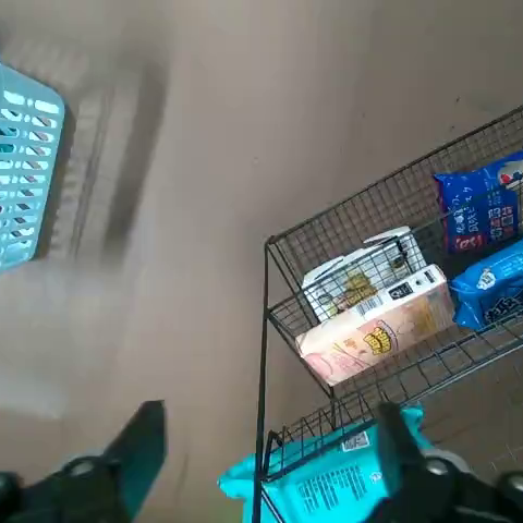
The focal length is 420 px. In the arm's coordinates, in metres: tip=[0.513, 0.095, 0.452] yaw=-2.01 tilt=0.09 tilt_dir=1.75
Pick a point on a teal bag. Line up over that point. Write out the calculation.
Teal bag: at (317, 479)
Where the gripper would land: (314, 250)
Gap right in the image ≈ 0.014 m
Gap up in the image ≈ -0.073 m
Image right, in the arm's axes = (cos(yaw), sin(yaw)) = (cos(-2.01), sin(-2.01)) = (-0.425, -0.905)
Image up, in the arm's axes = (-sin(yaw), cos(yaw)) = (0.905, -0.425)
Move = gap right × image right + gap up × image up = 0.014 × (-0.425, -0.905) + (-0.073) × (0.905, -0.425) = (-0.072, 0.018) m
Target = tip + move = (0.513, 0.095) + (-0.072, 0.018) = (0.441, 0.113) m
Length of the move = √((-0.072)² + 0.018²) = 0.074 m
Lined up to begin with (within 0.02 m)? 0.074 ≥ 0.02, so no
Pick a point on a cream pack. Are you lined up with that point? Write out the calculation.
Cream pack: at (377, 328)
Where the gripper would land: (314, 250)
Gap right in the image ≈ 0.067 m
Gap up in the image ≈ -0.049 m
Image right, in the arm's axes = (cos(yaw), sin(yaw)) = (cos(-2.01), sin(-2.01)) = (-0.425, -0.905)
Image up, in the arm's axes = (-sin(yaw), cos(yaw)) = (0.905, -0.425)
Move = gap right × image right + gap up × image up = 0.067 × (-0.425, -0.905) + (-0.049) × (0.905, -0.425) = (-0.073, -0.040) m
Target = tip + move = (0.513, 0.095) + (-0.073, -0.040) = (0.440, 0.055) m
Length of the move = √((-0.073)² + (-0.040)²) = 0.083 m
Lined up (within 0.02 m)? 0.083 ≥ 0.02, so no
